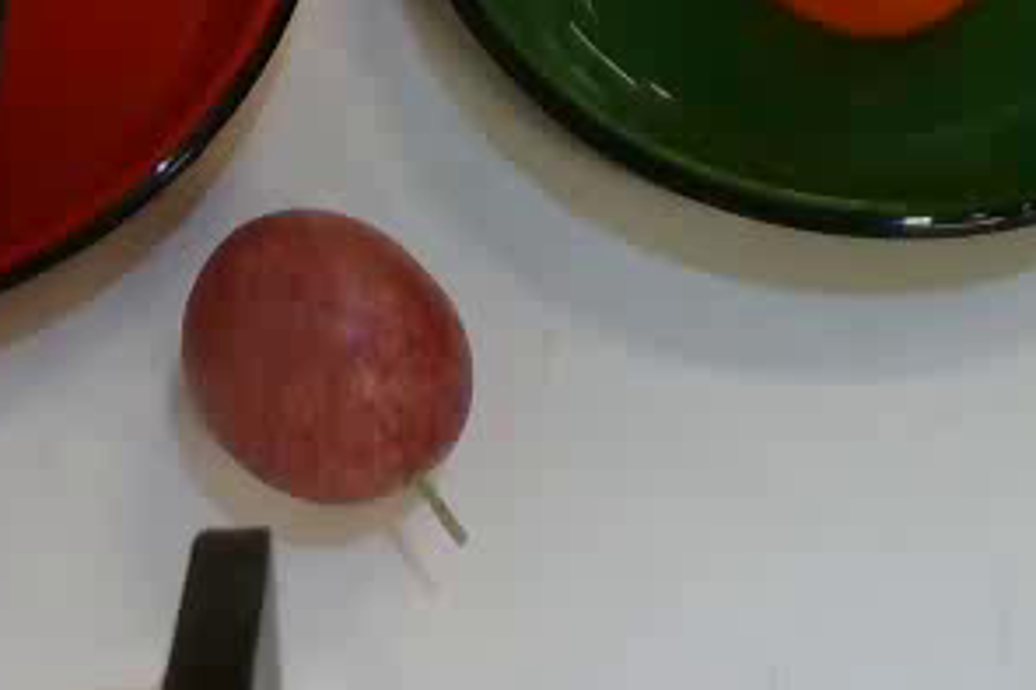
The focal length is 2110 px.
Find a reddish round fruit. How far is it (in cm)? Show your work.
Pixel: (327, 355)
Edges: (217, 251), (430, 464)
Size in pixels = sqrt((430 - 217)^2 + (464 - 251)^2) = 301 px
Real size: about 6.5 cm
Depth = focal length * real size / size in pixels = 2110 * 6.5 / 301 = 45.6 cm
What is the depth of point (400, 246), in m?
0.47
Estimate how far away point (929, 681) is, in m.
0.45
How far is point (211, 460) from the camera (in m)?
0.49
